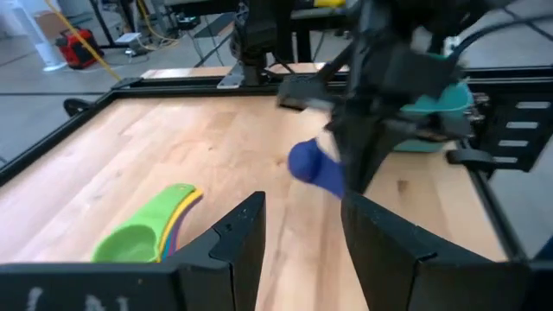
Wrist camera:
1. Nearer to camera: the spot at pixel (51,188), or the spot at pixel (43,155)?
The spot at pixel (51,188).
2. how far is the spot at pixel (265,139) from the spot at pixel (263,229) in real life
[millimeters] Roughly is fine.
391 millimetres.
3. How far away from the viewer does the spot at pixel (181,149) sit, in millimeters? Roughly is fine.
491 millimetres.
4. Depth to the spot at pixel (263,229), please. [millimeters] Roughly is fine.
96 millimetres.
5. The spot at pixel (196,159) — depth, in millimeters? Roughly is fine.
461 millimetres.
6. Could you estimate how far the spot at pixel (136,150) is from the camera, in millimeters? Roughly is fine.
503 millimetres.
